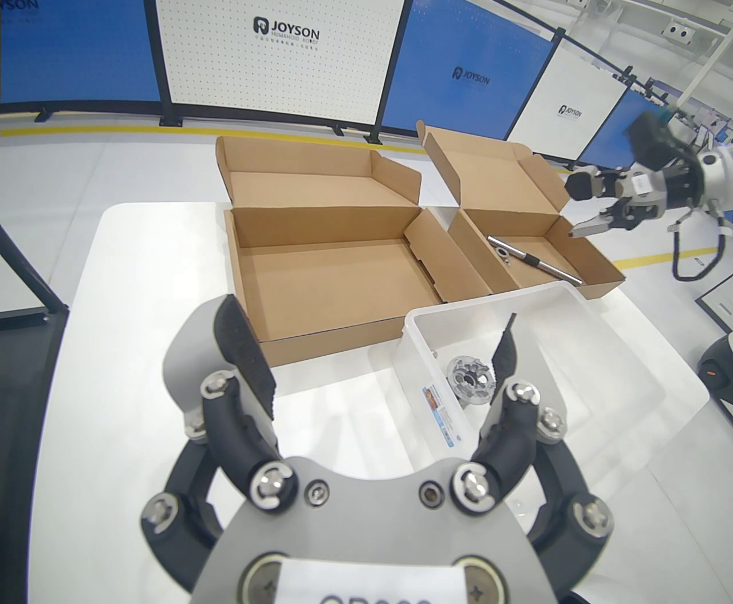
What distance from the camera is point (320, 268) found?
0.444 m

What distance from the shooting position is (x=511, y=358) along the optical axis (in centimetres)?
9.7

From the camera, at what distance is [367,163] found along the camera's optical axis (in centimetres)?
61.1

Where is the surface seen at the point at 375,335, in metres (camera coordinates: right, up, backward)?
(0.021, -0.042, -0.357)

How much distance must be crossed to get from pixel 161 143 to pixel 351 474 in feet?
6.931

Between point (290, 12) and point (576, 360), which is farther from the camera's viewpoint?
point (290, 12)

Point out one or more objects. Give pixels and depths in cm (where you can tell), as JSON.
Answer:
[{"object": "silver toothed metal hub", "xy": [469, 378], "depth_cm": 32.7}, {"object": "clear plastic bin", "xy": [489, 302]}, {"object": "white table", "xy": [132, 298], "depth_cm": 34.4}]

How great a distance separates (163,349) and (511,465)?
1.200 feet

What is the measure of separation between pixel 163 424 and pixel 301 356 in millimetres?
156

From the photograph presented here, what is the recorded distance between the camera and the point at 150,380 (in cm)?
29.0

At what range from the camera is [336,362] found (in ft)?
1.154

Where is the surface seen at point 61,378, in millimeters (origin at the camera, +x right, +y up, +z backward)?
(-313, -80, -266)

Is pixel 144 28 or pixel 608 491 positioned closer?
pixel 608 491

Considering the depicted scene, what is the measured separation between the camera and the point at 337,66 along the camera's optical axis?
1725 mm

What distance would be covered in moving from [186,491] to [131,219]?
51.5 cm

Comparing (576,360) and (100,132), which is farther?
(100,132)

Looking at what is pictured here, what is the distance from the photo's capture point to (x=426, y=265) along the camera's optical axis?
47.6cm

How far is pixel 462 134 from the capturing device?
0.655 meters
